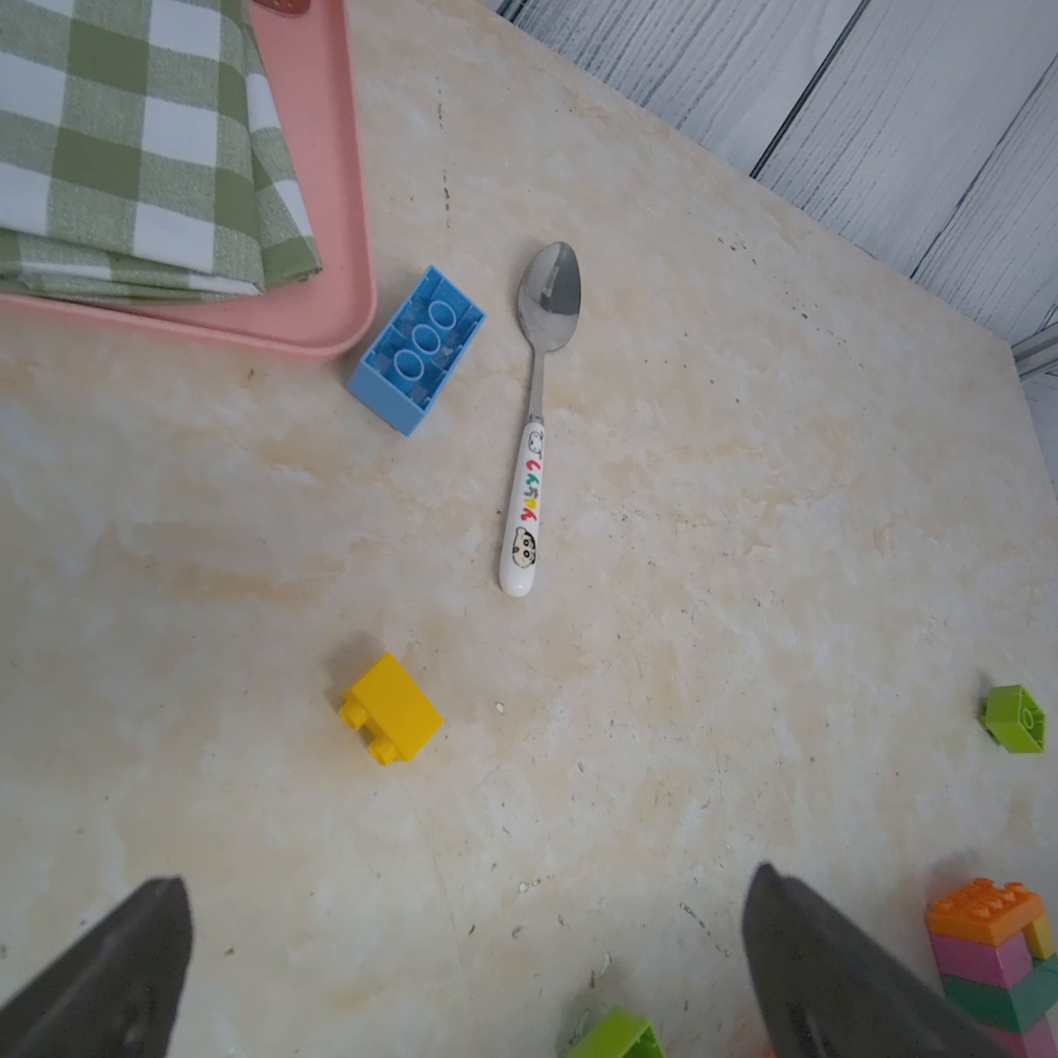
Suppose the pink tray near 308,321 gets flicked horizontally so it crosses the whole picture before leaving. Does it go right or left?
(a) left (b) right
(b) right
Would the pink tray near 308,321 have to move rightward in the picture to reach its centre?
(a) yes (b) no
(a) yes
